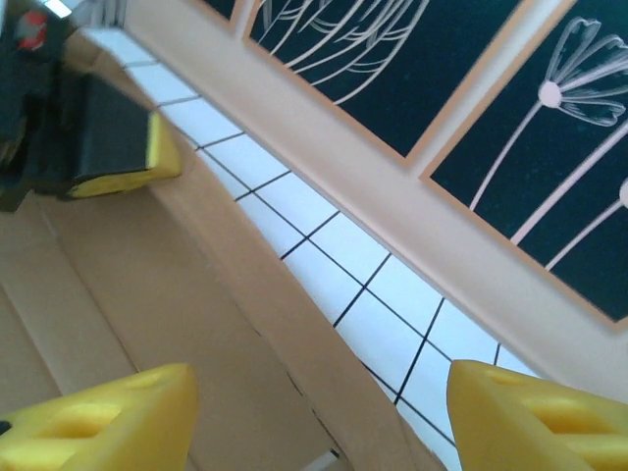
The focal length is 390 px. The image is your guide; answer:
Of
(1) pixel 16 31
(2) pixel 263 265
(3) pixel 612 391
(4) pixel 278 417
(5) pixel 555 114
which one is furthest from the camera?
(3) pixel 612 391

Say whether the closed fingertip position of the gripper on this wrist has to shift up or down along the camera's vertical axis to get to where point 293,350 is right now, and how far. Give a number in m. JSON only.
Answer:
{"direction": "down", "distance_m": 0.026}

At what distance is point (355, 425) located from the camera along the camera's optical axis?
0.20 m

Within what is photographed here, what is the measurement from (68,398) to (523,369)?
593 millimetres

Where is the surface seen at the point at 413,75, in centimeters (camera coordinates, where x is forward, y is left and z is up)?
(49.9, -12.9, 21.3)

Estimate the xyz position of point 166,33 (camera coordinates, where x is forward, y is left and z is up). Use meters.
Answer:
(0.664, 0.255, 0.356)

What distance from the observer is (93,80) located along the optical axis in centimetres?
19.8

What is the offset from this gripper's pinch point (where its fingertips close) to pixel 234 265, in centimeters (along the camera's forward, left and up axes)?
(13.4, 4.9, 1.9)

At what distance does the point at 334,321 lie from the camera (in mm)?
443

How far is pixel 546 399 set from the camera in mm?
70

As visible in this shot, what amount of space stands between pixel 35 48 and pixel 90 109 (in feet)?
0.12

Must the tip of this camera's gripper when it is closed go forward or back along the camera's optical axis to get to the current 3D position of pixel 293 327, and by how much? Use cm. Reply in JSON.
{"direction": "forward", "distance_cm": 12.5}

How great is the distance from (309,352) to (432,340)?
326 millimetres

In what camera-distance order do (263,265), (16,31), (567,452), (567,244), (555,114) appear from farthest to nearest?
1. (567,244)
2. (555,114)
3. (263,265)
4. (16,31)
5. (567,452)

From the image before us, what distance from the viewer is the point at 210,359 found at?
12.67 inches

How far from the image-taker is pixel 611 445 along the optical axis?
5.7 cm

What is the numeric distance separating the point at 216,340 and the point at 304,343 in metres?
0.14

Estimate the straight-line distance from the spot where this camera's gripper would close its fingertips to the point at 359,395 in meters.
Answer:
0.13

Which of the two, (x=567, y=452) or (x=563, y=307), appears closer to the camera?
(x=567, y=452)

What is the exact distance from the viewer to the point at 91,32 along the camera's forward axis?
24.38 inches

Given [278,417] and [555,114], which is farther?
[555,114]

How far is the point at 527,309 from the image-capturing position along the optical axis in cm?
54.9

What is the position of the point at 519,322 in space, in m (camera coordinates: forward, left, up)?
(0.562, -0.300, -0.121)

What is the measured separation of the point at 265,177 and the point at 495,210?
0.32 metres

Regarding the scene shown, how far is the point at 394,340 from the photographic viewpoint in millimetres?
466

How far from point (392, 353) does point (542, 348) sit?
0.27 metres

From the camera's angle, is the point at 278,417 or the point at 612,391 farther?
the point at 612,391
